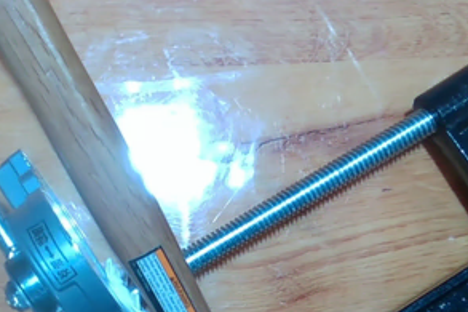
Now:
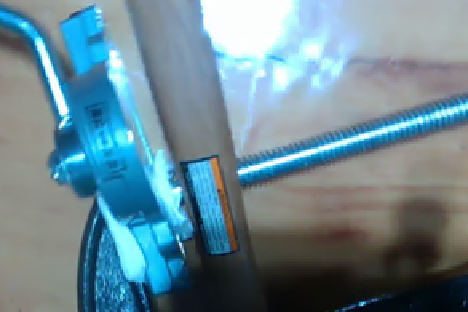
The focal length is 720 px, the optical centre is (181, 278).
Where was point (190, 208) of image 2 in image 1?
[150, 304]
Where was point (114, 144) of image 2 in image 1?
[61, 255]
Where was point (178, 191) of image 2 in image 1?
[135, 292]
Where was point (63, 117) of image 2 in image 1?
[10, 248]
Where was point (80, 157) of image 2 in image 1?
[34, 279]
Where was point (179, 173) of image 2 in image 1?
[131, 274]
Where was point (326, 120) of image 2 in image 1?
[255, 198]
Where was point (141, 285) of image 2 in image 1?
out of view
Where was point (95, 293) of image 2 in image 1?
out of view
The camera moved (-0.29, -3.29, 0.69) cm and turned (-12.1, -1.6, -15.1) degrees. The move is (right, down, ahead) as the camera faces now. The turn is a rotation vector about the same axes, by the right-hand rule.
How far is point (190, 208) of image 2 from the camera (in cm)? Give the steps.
Same point in image 1: (150, 304)
Lens distortion: small
Without the rotation = (150, 304) rotated by (12.1, 1.6, 15.1) degrees = (184, 146)
Disparity in y = 146 - 208 = -62 px
Pixels from centre = 146 - 278 = -132 px
Depth = (focal length * move down - pixels from centre * move ahead) / disparity = (720 * (-3.29) - (-132) * 0.69) / (-62) = (-2368.8 - (-91.08)) / (-62) = -2277.72 / (-62) = 36.7 cm
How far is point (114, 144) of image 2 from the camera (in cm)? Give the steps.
Same point in image 1: (61, 255)
Lens distortion: small
Without the rotation = (61, 255) rotated by (12.1, 1.6, 15.1) degrees = (109, 72)
Disparity in y = 72 - 144 = -72 px
Pixels from centre = 72 - 278 = -206 px
Depth = (focal length * move down - pixels from centre * move ahead) / disparity = (720 * (-3.29) - (-206) * 0.69) / (-72) = (-2368.8 - (-142.14)) / (-72) = -2226.66 / (-72) = 30.9 cm
